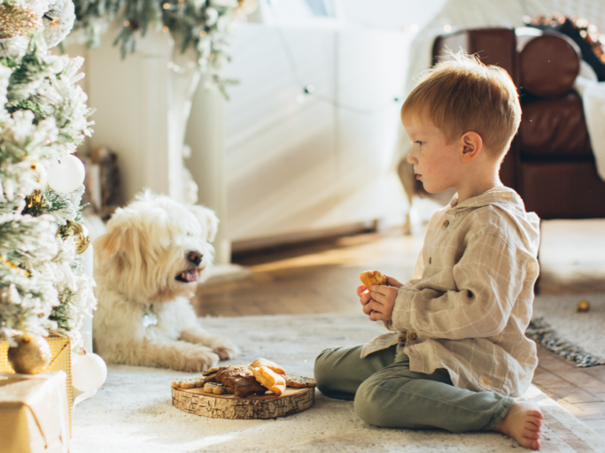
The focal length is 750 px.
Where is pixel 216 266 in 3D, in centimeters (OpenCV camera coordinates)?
(-37, 17, 320)

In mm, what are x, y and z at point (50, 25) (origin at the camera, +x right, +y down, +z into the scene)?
(-503, -403, 1480)

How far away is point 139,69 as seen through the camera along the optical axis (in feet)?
9.56

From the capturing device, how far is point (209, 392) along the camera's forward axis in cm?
151

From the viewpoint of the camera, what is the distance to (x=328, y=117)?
12.3 feet

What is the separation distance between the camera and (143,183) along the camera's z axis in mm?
2988

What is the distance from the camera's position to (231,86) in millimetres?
3293

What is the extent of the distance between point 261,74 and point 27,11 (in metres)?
2.15

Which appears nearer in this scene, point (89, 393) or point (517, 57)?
point (89, 393)

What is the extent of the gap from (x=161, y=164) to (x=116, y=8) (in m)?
0.62

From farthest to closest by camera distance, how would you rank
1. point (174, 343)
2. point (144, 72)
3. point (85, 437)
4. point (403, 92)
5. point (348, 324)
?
1. point (403, 92)
2. point (144, 72)
3. point (348, 324)
4. point (174, 343)
5. point (85, 437)

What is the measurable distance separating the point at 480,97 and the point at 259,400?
2.36ft

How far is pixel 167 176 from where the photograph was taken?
2.97 m

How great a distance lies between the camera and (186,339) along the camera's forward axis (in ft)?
6.62

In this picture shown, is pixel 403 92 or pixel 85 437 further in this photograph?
pixel 403 92

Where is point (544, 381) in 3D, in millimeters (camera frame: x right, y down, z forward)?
(559, 359, 1747)

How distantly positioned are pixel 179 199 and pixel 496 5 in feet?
6.32

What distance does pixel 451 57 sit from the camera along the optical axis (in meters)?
2.66

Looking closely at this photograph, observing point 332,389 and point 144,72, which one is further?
point 144,72

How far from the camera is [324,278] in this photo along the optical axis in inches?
120

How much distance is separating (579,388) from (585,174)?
114cm

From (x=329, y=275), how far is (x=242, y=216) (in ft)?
1.89

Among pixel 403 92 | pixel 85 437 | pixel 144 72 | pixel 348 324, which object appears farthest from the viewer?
pixel 403 92
